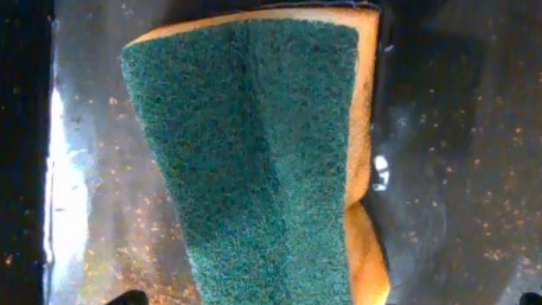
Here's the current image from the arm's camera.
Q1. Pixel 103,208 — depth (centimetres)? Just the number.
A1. 15.5

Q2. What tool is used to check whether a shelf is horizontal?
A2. A spirit level

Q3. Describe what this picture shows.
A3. A sponge with a green scouring side and an orange-yellow foam side is seen up close over a dark, glossy surface dotted with brownish specks.

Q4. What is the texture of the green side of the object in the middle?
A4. Rough and scratchy-looking

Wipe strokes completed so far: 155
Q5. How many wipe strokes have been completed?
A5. 155 wipe strokes have been completed so far.

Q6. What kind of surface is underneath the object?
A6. It's a dark, shiny surface with small brownish specks scattered over it.

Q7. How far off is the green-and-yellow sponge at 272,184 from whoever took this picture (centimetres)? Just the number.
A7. 10.7

